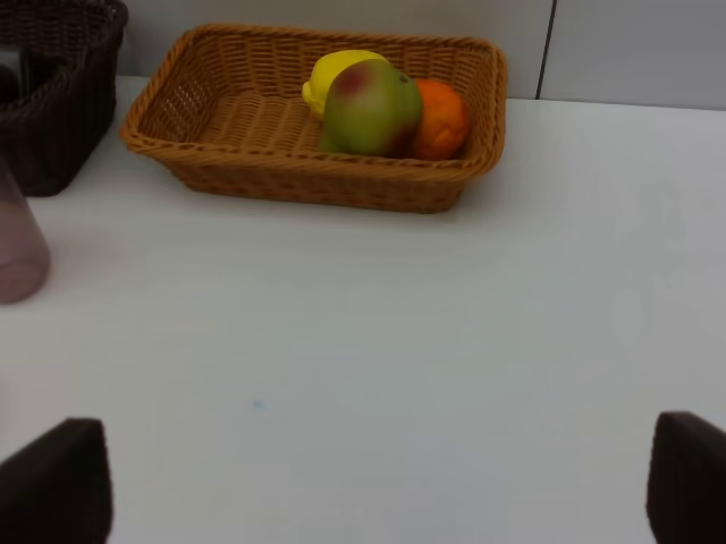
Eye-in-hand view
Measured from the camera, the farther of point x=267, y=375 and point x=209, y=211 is point x=209, y=211.
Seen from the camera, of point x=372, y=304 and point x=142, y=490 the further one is point x=372, y=304.
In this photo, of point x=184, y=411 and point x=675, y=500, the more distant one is point x=184, y=411.
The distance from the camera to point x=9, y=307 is 50.5 cm.
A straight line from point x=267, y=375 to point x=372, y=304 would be 9.3 cm long.
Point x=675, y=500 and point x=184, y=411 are 38.0 cm apart.
